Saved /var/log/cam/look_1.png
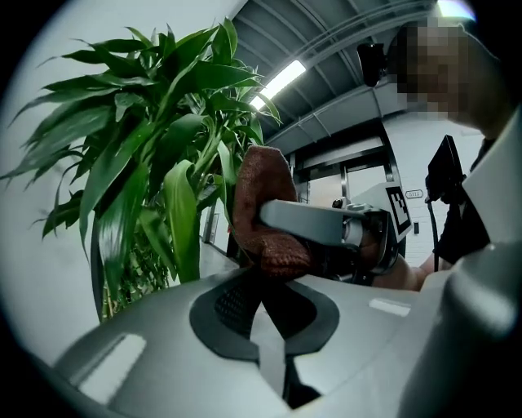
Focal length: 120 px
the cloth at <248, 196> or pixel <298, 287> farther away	The cloth at <248, 196>
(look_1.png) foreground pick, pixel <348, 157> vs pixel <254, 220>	Pixel <254, 220>
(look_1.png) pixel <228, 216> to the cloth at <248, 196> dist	2.7 centimetres
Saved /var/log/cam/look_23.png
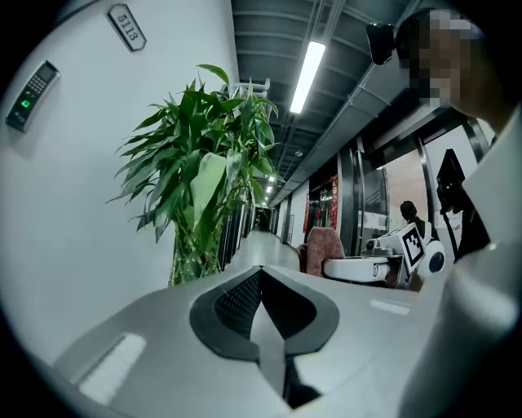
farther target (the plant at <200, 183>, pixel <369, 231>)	Pixel <369, 231>
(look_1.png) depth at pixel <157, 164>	13.5 centimetres
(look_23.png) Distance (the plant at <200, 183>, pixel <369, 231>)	228.2 centimetres
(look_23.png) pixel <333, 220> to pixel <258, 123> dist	313.0 centimetres
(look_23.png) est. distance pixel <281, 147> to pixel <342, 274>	347.6 centimetres
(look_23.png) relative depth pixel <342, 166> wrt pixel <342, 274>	224.8 centimetres
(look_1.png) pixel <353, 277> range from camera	10.0 centimetres
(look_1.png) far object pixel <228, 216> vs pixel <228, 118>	Pixel <228, 118>
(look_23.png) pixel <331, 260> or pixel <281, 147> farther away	Pixel <281, 147>
